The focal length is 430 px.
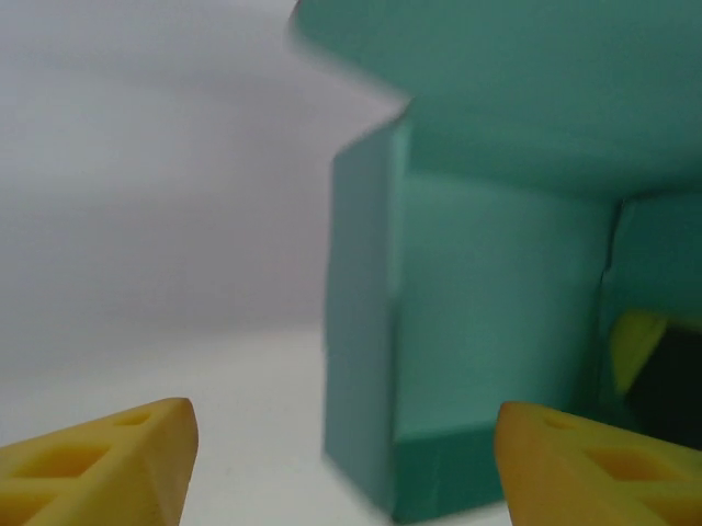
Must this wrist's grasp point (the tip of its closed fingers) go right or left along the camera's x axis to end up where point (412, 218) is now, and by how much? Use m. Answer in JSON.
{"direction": "right", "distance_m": 0.023}

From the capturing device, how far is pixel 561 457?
0.225ft

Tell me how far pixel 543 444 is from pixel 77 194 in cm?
27.1

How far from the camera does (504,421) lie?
0.09m

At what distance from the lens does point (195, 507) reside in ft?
0.70

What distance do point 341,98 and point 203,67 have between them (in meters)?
0.12

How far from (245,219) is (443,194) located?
6.50 inches

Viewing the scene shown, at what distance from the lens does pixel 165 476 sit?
7.9 cm

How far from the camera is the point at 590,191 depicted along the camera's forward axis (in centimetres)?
19.1

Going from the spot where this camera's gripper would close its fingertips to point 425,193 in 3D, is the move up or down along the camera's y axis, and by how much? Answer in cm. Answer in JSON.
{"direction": "up", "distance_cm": 6.2}

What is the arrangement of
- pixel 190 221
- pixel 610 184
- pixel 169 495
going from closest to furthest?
pixel 169 495
pixel 610 184
pixel 190 221

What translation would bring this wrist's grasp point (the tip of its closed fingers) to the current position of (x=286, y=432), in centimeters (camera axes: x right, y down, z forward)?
(-3.7, 6.4, 15.7)

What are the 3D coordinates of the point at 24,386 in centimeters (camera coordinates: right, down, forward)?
(-15.4, 5.9, 20.3)

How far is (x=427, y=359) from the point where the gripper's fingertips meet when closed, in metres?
0.08

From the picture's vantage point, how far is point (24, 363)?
0.21 m

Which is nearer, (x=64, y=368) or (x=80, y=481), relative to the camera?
(x=80, y=481)

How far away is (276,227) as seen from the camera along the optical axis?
0.30 m

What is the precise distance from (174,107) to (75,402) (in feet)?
0.67

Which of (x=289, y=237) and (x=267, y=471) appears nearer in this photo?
(x=267, y=471)

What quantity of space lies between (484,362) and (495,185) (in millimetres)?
74

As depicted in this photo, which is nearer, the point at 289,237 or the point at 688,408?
the point at 688,408

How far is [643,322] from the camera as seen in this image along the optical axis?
6.85 inches

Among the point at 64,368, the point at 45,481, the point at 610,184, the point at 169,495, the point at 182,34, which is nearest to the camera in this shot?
the point at 45,481

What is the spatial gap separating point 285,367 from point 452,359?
0.12 m

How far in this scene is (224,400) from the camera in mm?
241

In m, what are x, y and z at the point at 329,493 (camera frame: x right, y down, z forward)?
(-0.010, 0.133, 0.247)

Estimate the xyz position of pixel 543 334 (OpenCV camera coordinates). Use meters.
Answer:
(0.088, 0.032, 0.192)
